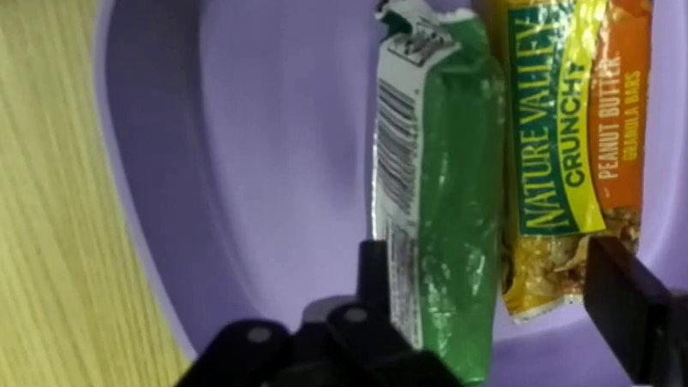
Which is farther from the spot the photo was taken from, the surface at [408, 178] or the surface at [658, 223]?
the surface at [658, 223]
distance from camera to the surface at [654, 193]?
approx. 213mm
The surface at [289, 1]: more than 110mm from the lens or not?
yes
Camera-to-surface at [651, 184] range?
approx. 211mm
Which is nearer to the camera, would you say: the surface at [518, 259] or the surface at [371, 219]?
the surface at [518, 259]
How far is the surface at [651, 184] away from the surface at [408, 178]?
approx. 102mm
